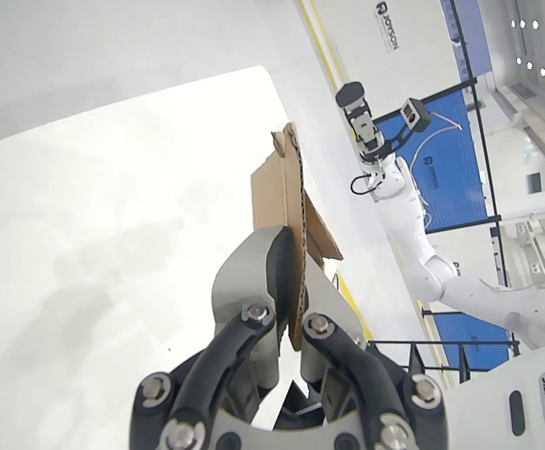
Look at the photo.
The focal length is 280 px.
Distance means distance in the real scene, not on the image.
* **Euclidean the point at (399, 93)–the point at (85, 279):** 3158mm
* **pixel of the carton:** (284, 182)
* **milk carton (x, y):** can't see any milk carton
